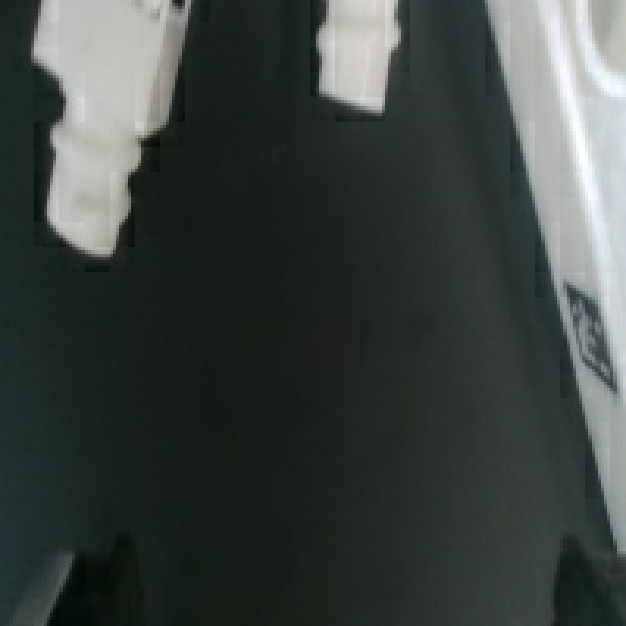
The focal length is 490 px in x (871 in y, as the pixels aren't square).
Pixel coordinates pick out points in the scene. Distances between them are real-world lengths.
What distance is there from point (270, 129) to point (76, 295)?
7.3 centimetres

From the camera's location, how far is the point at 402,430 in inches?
7.23

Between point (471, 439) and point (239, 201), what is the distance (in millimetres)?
99

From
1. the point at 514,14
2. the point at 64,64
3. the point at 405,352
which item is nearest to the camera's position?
the point at 64,64

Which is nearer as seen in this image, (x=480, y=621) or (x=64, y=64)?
(x=64, y=64)

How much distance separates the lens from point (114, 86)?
13.1 centimetres

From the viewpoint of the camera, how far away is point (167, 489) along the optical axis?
0.592 ft

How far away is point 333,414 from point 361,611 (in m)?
0.048

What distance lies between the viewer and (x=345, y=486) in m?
0.185

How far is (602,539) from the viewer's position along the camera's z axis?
7.74 inches

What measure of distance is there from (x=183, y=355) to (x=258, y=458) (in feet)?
0.113

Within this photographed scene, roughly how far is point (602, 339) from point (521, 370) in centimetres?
3.0

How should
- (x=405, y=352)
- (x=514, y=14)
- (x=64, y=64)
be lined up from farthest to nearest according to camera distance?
(x=405, y=352), (x=514, y=14), (x=64, y=64)

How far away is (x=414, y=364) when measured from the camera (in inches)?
7.10

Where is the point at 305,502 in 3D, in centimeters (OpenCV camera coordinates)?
(-0.3, 4.0, 18.5)

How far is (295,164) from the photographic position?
16.6 cm

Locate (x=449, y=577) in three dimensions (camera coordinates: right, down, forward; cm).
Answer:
(5.3, 5.8, 19.4)

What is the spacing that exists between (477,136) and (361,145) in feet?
0.131

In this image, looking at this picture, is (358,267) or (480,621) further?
(480,621)

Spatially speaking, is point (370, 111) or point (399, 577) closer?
point (370, 111)

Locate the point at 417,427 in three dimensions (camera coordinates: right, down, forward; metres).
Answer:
(0.039, 0.024, 0.184)

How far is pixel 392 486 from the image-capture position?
187mm

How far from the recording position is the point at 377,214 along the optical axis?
17.1cm
